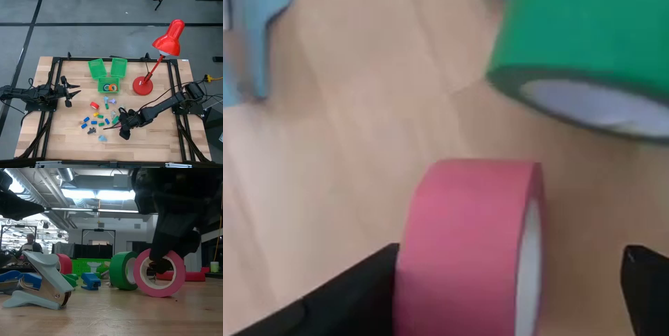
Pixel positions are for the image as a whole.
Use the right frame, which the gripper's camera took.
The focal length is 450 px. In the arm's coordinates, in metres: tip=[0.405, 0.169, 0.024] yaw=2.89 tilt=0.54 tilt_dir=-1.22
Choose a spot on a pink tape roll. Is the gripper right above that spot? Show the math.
Pink tape roll: at (469, 281)
Where the gripper would land: (522, 267)
Gap right in the picture: about -0.005 m
Gap up in the picture: about -0.001 m
Picture right, in the arm's axes = (cos(yaw), sin(yaw)) = (cos(2.89), sin(2.89)) = (-0.969, 0.249)
Picture up, in the arm's axes = (-sin(yaw), cos(yaw)) = (-0.249, -0.969)
Move = gap right * picture right + gap up * picture up = -0.005 * (-0.969, 0.249) + (-0.001) * (-0.249, -0.969) = (0.005, 0.000) m
New position = tip + move = (0.405, 0.169) + (0.005, 0.000) = (0.410, 0.169) m
Distance to move = sqrt(0.005^2 + 0.000^2) = 0.005 m
Lined up (within 0.02 m)? 0.005 < 0.02, so yes
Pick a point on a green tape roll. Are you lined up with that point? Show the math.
Green tape roll: at (633, 43)
Where the gripper would land: (522, 267)
Gap right in the picture: about 0.027 m
Gap up in the picture: about 0.043 m
Picture right, in the arm's axes = (cos(yaw), sin(yaw)) = (cos(2.89), sin(2.89)) = (-0.969, 0.249)
Picture up, in the arm's axes = (-sin(yaw), cos(yaw)) = (-0.249, -0.969)
Move = gap right * picture right + gap up * picture up = 0.027 * (-0.969, 0.249) + 0.043 * (-0.249, -0.969) = (-0.037, -0.035) m
New position = tip + move = (0.405, 0.169) + (-0.037, -0.035) = (0.368, 0.134) m
Distance to move = sqrt((-0.037)^2 + (-0.035)^2) = 0.051 m
Lined up (within 0.02 m)? 0.051 >= 0.02, so no
